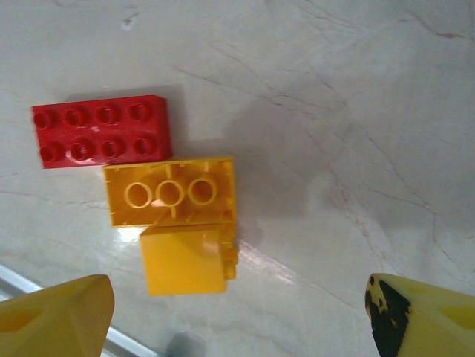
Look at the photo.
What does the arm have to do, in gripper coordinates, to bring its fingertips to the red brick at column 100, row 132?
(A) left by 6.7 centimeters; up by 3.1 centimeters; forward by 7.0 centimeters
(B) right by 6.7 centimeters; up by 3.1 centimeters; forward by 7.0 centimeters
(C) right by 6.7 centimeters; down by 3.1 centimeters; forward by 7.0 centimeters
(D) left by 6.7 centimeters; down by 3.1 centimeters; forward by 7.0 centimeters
A
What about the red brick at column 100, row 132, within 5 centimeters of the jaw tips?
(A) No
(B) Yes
A
